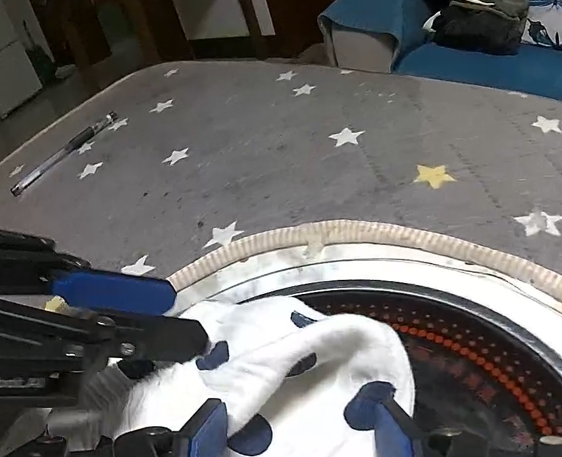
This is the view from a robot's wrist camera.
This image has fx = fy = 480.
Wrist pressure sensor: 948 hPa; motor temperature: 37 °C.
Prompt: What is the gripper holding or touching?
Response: It is touching a white cloth with dark blue spots.

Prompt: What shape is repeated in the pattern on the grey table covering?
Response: Stars

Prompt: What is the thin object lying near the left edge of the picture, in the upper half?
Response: Pen

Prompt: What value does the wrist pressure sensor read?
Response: The wrist pressure sensor reads 948 hPa.

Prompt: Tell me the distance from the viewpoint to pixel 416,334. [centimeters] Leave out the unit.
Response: 20

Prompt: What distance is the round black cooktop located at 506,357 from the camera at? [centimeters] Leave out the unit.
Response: 18

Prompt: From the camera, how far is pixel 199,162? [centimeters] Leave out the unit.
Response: 38

